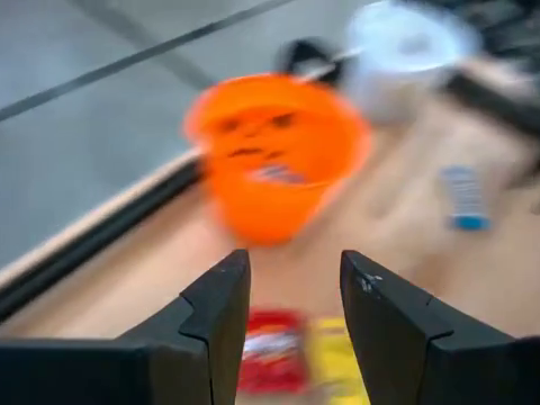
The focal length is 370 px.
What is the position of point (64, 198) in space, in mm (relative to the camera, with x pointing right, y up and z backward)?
(-763, 14, -1338)

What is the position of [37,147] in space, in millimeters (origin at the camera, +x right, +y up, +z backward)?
(-943, 221, -1457)

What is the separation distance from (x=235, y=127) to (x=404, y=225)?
225 millimetres

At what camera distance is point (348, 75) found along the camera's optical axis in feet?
1.89

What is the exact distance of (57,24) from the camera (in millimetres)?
1999

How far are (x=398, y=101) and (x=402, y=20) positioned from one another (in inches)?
5.36

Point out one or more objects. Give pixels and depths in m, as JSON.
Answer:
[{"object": "orange bucket", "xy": [275, 152], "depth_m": 0.424}, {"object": "red packet", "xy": [272, 351], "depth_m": 0.303}, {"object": "yellow packet", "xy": [331, 359], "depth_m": 0.310}]

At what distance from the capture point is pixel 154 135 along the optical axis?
1.61 m

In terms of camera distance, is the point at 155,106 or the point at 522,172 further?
the point at 155,106

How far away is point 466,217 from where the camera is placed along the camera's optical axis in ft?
1.47

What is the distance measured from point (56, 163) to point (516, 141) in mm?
1502

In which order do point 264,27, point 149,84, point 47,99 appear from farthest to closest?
point 264,27 → point 149,84 → point 47,99

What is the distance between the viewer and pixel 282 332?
0.32m

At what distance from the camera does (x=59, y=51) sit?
1857 mm

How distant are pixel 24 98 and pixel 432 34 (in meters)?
1.73

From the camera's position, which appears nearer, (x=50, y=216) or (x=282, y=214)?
(x=282, y=214)

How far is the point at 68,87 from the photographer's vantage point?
170.4 centimetres

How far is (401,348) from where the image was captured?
6.9 centimetres
